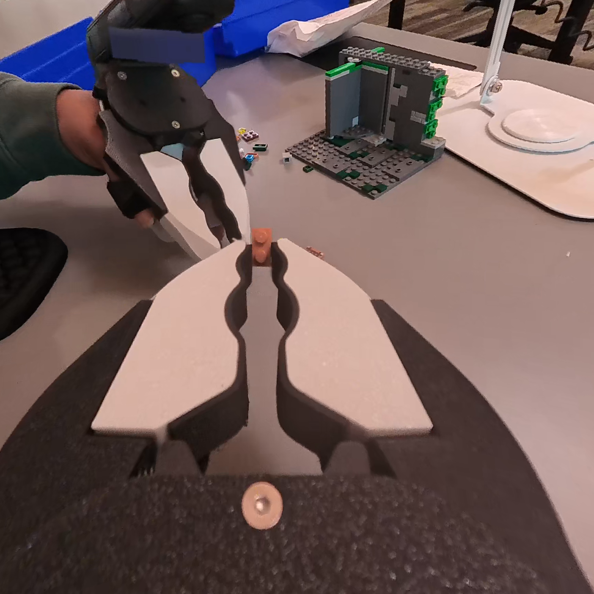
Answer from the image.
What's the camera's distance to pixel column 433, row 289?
About 25 cm from the camera.
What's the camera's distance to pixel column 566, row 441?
About 19 cm from the camera.
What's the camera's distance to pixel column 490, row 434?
About 7 cm from the camera.
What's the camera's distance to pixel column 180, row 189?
About 21 cm from the camera.
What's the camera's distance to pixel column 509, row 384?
About 20 cm from the camera.
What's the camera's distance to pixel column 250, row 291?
About 25 cm from the camera.
